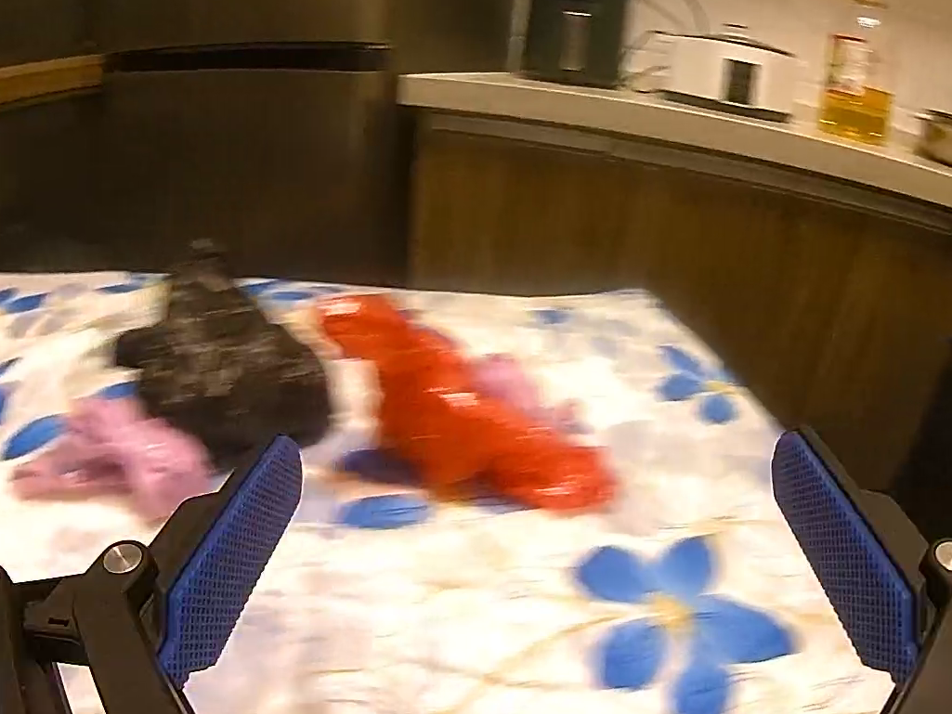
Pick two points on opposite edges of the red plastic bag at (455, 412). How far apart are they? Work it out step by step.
Actual size ≈ 5.5 cm
Endpoints: (411, 468), (485, 376)
Size in the image = √((485 - 411)² + (468 - 376)²) = 118 px
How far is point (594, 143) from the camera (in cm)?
84.7
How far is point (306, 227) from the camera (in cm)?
87.1
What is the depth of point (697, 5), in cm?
119.8
